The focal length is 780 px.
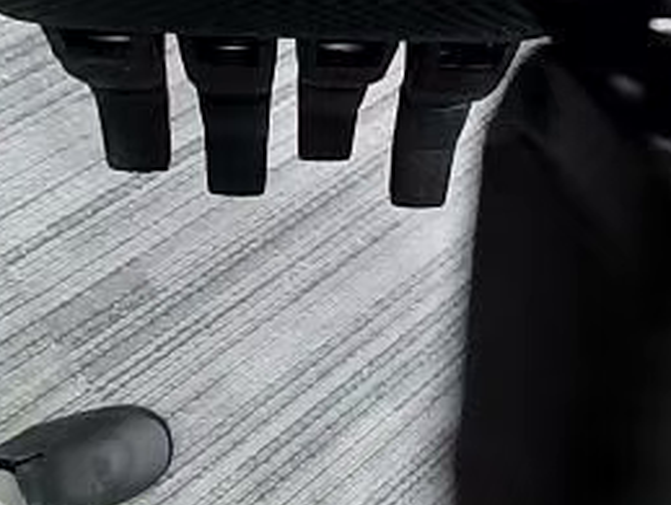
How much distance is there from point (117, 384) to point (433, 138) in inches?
18.08

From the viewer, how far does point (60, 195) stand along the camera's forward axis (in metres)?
0.584

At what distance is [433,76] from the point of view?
15.8 cm

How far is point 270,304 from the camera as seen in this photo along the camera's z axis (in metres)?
0.612

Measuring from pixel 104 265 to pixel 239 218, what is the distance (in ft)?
0.349

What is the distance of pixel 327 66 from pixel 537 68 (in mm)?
41

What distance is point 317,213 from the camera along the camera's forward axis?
62.9 centimetres

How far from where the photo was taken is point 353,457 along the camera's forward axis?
0.621 m

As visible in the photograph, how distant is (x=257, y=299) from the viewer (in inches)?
24.02

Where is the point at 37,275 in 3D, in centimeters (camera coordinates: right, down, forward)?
(-21.7, 1.6, 57.5)

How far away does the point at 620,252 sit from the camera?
10.0cm

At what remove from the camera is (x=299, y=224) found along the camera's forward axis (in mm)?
624

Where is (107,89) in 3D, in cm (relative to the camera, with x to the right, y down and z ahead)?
(-4.1, -2.9, 13.9)

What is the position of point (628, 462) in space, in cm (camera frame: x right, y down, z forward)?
(4.1, 2.9, 11.3)

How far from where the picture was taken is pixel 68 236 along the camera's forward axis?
582mm
